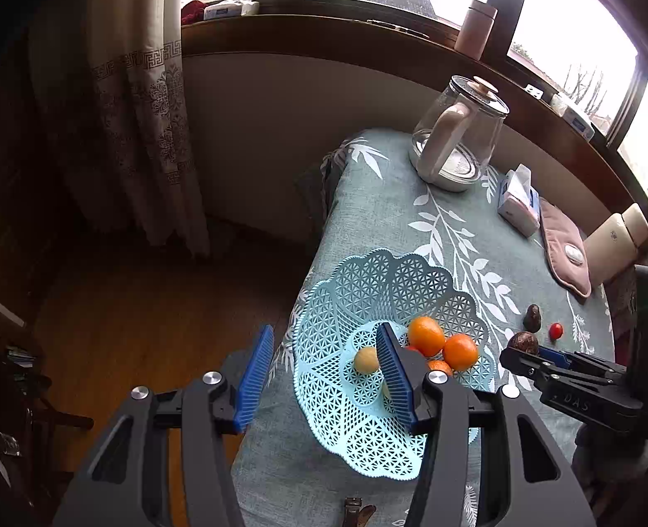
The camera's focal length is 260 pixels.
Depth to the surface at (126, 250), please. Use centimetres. 101.5 cm
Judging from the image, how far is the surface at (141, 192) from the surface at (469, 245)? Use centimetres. 104.1 cm
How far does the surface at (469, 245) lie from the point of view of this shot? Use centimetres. 34.6 cm
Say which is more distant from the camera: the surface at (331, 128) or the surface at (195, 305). the surface at (195, 305)
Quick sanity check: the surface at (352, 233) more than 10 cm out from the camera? yes
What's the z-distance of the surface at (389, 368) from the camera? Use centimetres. 9.5 cm
